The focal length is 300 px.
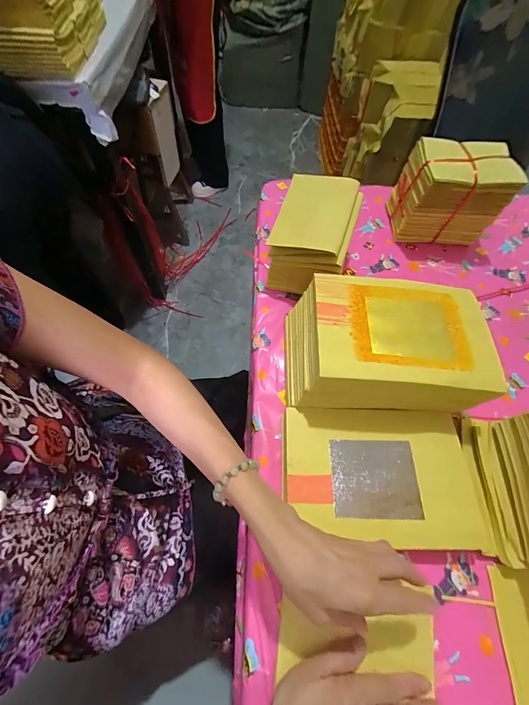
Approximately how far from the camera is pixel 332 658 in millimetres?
299

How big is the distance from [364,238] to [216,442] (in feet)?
1.724

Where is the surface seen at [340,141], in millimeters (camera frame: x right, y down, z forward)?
(440, -1214, 1734)

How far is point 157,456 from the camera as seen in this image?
465 mm

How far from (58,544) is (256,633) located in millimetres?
236

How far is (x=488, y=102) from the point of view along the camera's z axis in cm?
98.7

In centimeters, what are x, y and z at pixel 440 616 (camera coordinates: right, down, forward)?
(20.2, 30.2, 34.4)

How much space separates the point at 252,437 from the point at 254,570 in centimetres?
15.5

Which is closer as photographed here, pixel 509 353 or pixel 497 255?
pixel 509 353

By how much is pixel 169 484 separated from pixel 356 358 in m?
0.344

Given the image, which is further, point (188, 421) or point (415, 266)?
point (415, 266)

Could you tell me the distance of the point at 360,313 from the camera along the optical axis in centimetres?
38.7

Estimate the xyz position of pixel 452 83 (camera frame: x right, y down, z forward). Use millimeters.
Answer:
(608, -869, 973)

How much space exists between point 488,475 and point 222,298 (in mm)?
1229

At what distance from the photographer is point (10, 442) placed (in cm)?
20.5

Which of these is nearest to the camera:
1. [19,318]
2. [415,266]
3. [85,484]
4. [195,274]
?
[19,318]

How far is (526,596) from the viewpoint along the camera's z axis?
0.350 metres

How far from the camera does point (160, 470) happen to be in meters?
0.461

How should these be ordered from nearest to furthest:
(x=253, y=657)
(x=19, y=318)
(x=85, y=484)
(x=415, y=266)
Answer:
(x=19, y=318), (x=85, y=484), (x=253, y=657), (x=415, y=266)

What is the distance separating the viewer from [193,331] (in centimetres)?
138.1

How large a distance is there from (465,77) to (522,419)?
1144 mm

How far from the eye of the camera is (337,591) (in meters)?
0.247

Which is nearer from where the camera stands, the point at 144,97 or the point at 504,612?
the point at 504,612
